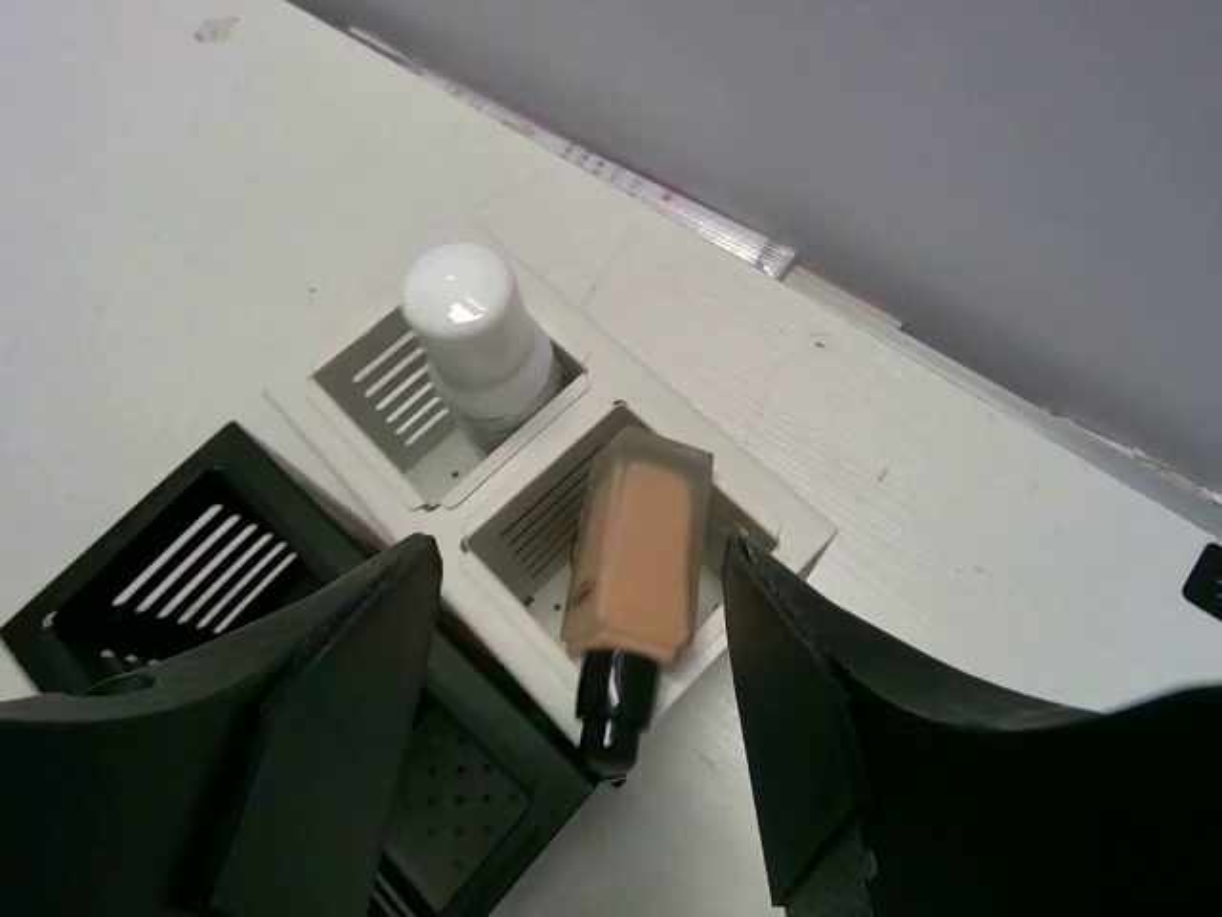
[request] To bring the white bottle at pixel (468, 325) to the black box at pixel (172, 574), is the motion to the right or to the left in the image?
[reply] left
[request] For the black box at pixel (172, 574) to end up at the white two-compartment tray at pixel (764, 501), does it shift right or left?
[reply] right
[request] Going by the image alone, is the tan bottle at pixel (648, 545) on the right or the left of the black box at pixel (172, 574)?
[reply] right
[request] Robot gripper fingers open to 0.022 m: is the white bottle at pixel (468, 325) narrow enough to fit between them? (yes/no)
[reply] no
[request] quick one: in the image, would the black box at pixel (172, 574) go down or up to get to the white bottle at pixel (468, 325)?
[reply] up
